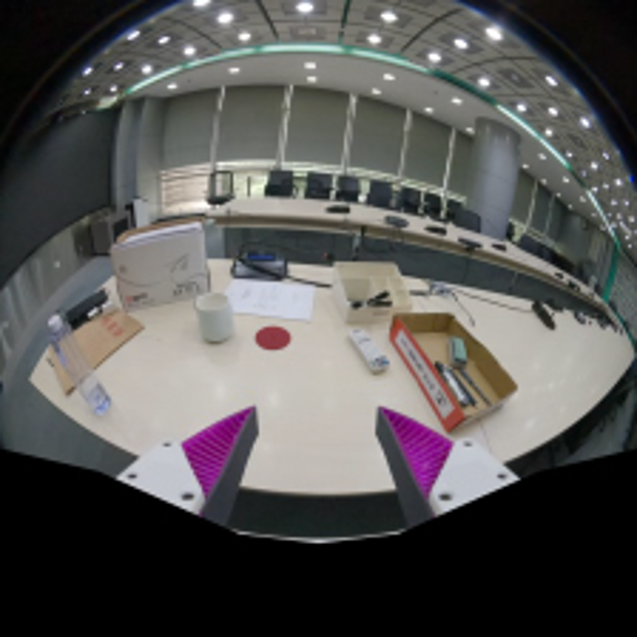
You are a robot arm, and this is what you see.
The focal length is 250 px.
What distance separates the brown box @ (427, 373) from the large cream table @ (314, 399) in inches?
10.1 inches
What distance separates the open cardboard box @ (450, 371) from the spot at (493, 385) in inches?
5.9 inches
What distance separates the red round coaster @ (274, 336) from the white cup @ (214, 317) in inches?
6.4 inches
